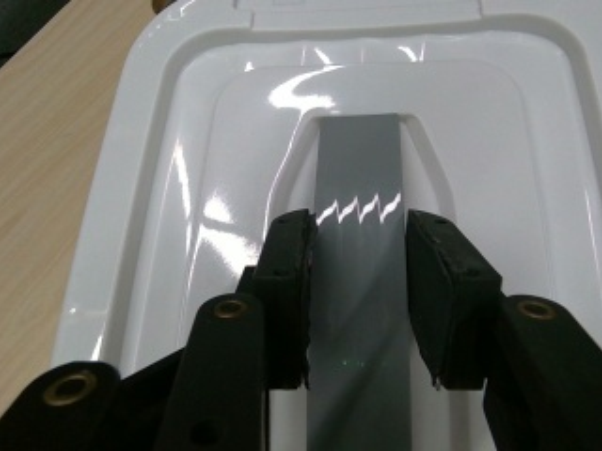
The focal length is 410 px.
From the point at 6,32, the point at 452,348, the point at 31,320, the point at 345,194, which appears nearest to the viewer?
the point at 452,348

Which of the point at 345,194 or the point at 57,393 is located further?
the point at 345,194

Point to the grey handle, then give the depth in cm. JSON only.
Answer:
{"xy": [358, 188], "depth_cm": 10.3}

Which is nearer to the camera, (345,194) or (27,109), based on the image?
(345,194)

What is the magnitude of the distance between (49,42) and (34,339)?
9.52 inches

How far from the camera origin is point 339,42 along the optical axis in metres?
0.146

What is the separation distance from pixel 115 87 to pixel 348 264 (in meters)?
0.295

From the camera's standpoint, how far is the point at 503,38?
0.135 m

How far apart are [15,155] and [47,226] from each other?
0.071m

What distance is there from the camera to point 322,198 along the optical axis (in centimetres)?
10.3

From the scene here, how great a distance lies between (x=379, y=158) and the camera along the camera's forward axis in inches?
4.15

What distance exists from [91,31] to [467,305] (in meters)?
0.383

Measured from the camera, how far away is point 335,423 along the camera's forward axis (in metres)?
0.085

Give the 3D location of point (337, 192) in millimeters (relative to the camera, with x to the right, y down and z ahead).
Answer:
(9, -8, 103)

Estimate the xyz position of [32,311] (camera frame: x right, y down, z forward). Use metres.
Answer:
(-0.174, 0.056, 0.274)

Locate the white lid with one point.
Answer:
(158, 188)

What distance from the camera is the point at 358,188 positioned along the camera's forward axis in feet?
0.337

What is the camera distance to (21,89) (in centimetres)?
33.7

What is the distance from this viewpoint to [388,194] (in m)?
0.102
